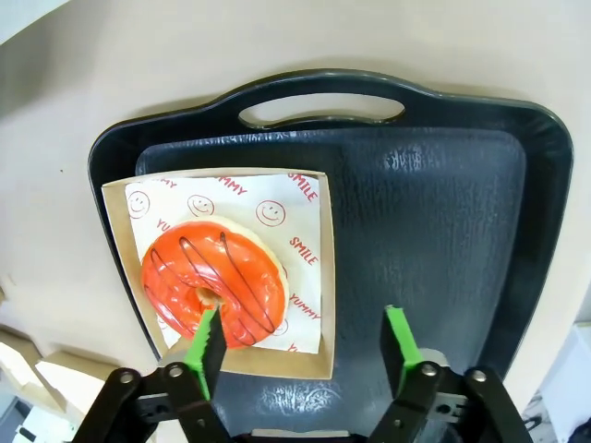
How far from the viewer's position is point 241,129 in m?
0.18

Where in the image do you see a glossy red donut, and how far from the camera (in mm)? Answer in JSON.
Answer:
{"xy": [213, 282], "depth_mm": 184}

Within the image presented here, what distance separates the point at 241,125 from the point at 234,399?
0.26 meters

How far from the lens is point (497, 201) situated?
0.18m

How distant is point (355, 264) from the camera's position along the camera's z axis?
212 millimetres

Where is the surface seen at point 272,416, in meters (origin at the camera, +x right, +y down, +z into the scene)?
(-0.024, 0.193, 0.306)

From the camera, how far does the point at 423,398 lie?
0.08 metres

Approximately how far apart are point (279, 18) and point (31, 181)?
0.785 feet

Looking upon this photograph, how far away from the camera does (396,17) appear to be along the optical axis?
0.484 feet

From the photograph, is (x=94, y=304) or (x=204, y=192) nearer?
(x=204, y=192)

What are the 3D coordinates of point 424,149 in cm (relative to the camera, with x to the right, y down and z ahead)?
(7.2, -4.4, 17.4)

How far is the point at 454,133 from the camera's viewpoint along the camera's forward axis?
0.17 meters

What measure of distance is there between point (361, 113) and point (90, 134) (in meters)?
0.18

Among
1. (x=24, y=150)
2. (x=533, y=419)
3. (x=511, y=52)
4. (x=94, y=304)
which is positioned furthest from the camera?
(x=533, y=419)

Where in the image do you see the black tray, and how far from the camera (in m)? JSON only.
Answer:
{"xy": [444, 231], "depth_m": 0.193}

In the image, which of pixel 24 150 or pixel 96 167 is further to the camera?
pixel 24 150

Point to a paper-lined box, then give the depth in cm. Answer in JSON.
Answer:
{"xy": [309, 268], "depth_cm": 20.0}

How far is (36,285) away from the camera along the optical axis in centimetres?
28.2

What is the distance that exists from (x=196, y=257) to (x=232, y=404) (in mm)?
206

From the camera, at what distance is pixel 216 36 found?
0.536 ft
